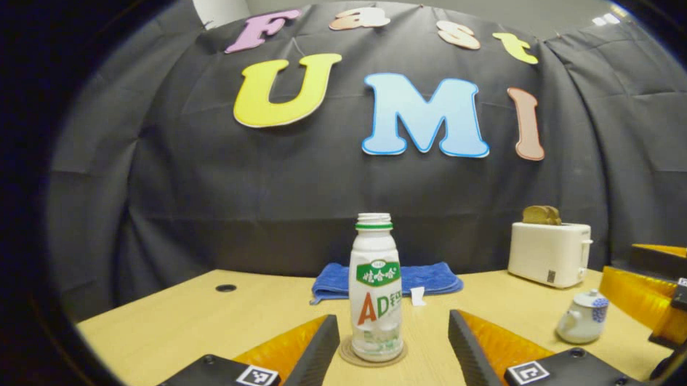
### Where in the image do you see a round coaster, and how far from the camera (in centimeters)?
(376, 363), 22 cm

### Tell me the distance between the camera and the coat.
Not found

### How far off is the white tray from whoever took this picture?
Not in this picture

